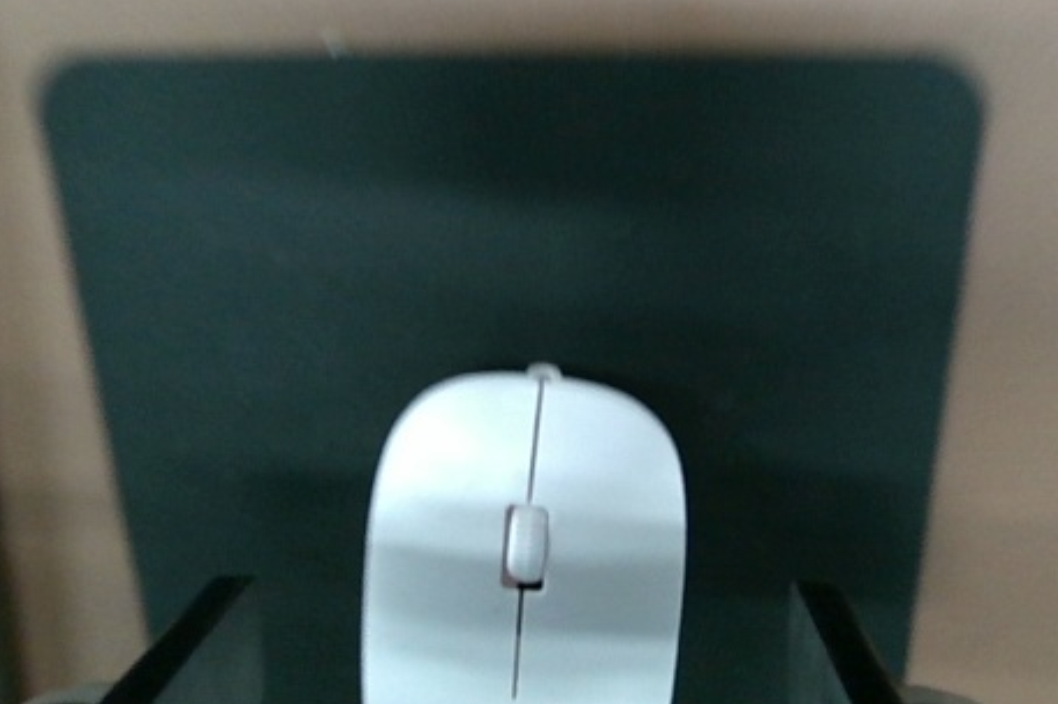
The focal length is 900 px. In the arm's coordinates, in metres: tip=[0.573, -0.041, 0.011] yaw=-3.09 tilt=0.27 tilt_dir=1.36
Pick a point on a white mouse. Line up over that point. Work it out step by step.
White mouse: pixel (526, 496)
Going straight down, the gripper lands at: (531, 581)
Error right in the image: about 0.000 m
Error up in the image: about 0.016 m
Image right, in the arm's axes = (cos(yaw), sin(yaw)) = (cos(-3.09), sin(-3.09)) = (-0.999, -0.052)
Image up, in the arm's axes = (-sin(yaw), cos(yaw)) = (0.052, -0.999)
Move = error right * image right + error up * image up = 0.000 * (-0.999, -0.052) + 0.016 * (0.052, -0.999) = (0.001, -0.016) m
Goal = tip + move = (0.573, -0.041) + (0.001, -0.016) = (0.574, -0.057) m
Length of the move = sqrt(0.001^2 + (-0.016)^2) = 0.016 m
Already lined up (within 0.02 m)? 0.016 < 0.02, so yes
